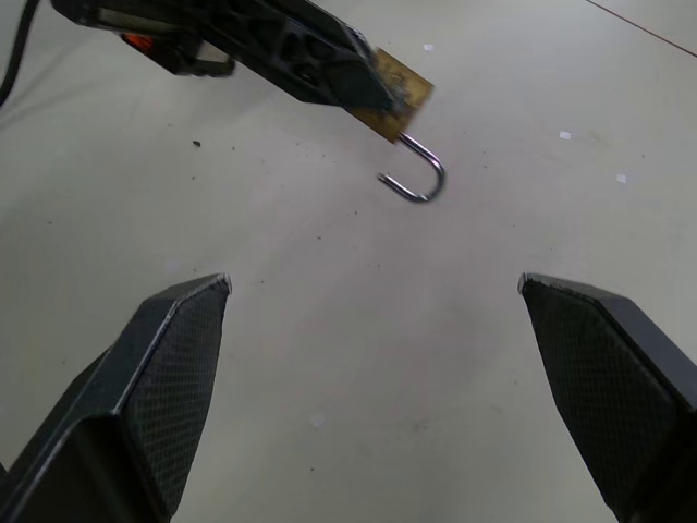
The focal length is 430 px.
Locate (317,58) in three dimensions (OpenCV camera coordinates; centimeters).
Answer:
(-0.8, -6.3, 13.4)

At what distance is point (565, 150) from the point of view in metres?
0.213

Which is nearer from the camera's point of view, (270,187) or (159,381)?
(159,381)

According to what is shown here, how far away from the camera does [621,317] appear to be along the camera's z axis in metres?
0.071

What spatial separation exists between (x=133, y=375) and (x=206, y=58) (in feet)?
0.406

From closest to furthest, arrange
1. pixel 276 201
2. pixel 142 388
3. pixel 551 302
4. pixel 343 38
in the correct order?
pixel 142 388, pixel 551 302, pixel 343 38, pixel 276 201

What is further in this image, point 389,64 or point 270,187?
point 270,187

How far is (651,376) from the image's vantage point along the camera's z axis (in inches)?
2.42

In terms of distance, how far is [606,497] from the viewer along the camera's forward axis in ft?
0.230

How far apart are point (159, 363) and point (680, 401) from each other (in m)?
0.075

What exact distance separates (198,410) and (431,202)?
0.149 m

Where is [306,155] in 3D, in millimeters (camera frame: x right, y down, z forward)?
(-19, -55, 223)

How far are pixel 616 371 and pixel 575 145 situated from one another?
18.1 centimetres

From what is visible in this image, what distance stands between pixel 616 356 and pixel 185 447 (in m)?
0.072

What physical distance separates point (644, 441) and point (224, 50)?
0.146m

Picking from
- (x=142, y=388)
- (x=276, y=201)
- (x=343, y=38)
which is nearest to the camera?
(x=142, y=388)

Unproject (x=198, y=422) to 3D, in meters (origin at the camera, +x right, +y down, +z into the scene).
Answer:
(-0.026, 0.029, 0.078)

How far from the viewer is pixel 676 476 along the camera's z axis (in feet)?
0.206

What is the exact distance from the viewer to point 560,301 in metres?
0.084

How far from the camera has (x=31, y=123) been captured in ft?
0.820

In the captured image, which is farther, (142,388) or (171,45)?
(171,45)

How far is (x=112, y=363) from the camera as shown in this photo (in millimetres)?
63

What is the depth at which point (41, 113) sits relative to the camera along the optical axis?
252mm
